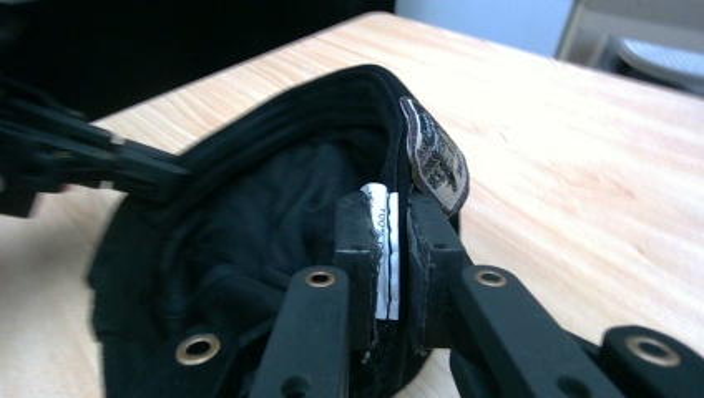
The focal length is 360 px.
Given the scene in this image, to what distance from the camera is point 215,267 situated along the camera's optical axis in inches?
8.29

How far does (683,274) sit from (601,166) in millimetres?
100

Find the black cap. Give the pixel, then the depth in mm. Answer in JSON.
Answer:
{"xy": [249, 249], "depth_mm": 218}

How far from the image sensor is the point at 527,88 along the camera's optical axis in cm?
37.4

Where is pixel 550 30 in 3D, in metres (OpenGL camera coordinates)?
(0.663, 0.560, -1.193)

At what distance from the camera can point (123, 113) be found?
0.370 meters

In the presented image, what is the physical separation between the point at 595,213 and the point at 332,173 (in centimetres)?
18.3

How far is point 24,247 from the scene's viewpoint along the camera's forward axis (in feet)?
0.813

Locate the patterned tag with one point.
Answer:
(435, 163)

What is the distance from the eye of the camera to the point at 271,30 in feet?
3.766

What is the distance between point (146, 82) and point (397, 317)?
1013mm

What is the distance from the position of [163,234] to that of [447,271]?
19.6cm

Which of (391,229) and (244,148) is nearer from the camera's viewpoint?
(391,229)

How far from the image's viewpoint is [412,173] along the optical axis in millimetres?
120

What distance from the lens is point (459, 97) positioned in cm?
36.7

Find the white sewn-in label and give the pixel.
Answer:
(382, 249)

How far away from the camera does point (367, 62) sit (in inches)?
17.07

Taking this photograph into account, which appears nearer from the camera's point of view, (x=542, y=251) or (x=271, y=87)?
(x=542, y=251)

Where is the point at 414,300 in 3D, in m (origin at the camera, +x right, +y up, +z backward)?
(0.014, -0.024, -0.083)

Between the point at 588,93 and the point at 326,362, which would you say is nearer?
the point at 326,362
